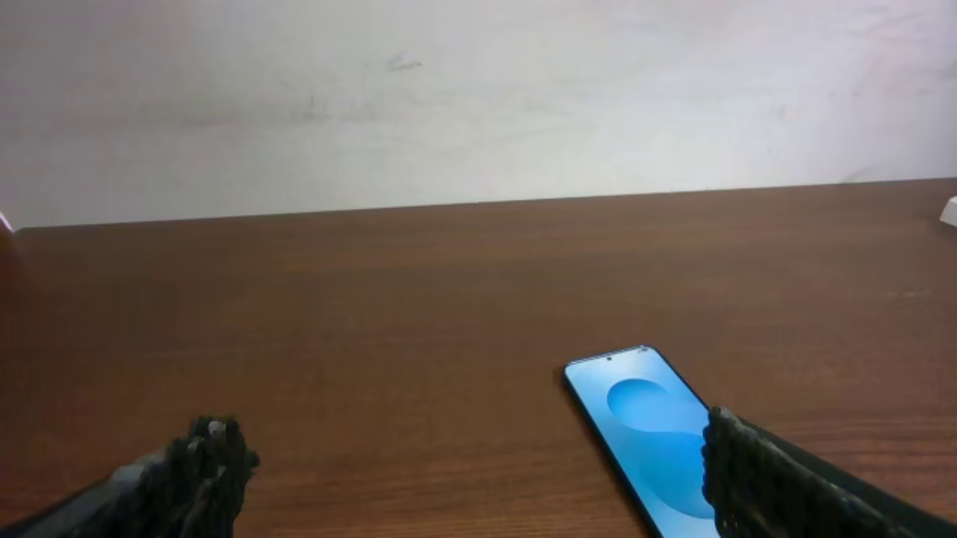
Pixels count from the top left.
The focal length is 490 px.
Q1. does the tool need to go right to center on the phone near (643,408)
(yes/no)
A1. Yes.

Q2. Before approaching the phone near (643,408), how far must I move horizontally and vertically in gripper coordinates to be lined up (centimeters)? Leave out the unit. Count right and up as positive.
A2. (10.7, -14.8)

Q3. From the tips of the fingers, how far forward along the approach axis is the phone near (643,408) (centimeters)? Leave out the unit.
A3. 17.3

